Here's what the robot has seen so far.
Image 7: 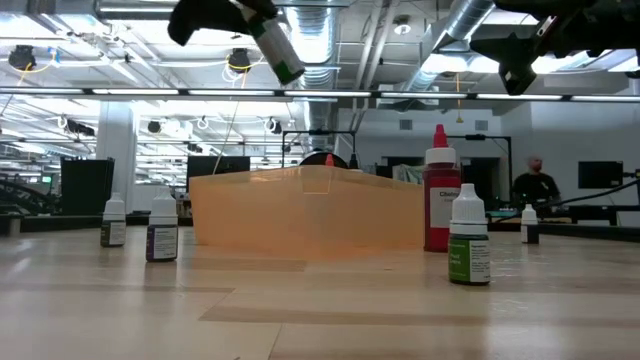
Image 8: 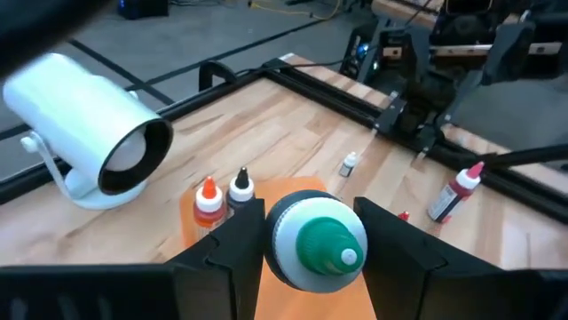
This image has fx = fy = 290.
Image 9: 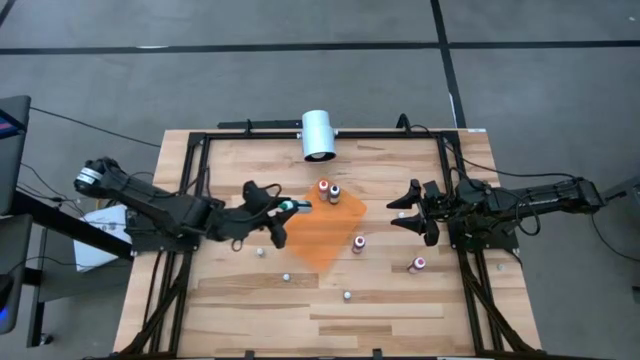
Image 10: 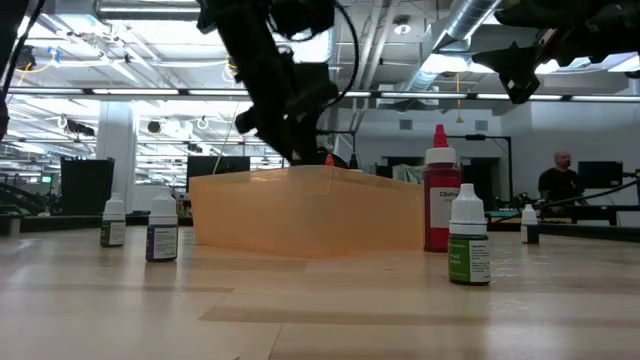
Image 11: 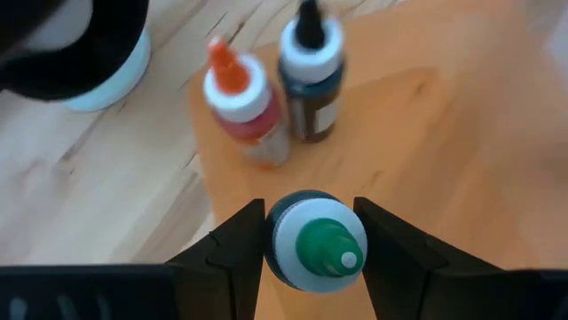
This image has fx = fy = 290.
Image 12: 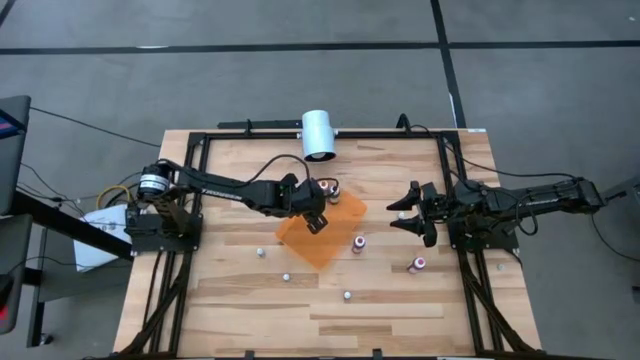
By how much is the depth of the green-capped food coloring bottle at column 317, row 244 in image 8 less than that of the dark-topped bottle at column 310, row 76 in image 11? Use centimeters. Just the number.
5.1
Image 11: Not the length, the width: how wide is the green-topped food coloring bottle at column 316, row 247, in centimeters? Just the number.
3.1
